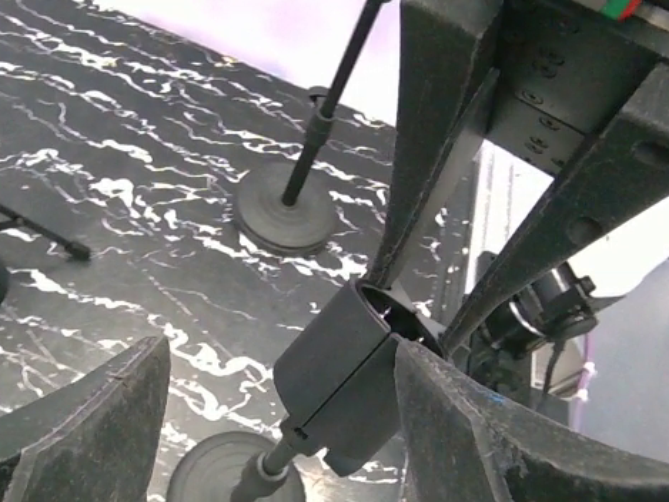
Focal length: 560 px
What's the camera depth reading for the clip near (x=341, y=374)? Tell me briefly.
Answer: The camera is 6 inches from the clip near (x=341, y=374).
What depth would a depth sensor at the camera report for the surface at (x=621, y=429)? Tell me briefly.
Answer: Somewhere near 24 inches.
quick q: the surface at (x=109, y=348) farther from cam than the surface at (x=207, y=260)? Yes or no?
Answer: no
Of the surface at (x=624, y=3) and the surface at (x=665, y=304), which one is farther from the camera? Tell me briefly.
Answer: the surface at (x=665, y=304)
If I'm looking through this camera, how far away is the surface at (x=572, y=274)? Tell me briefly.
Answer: Its depth is about 19 inches.
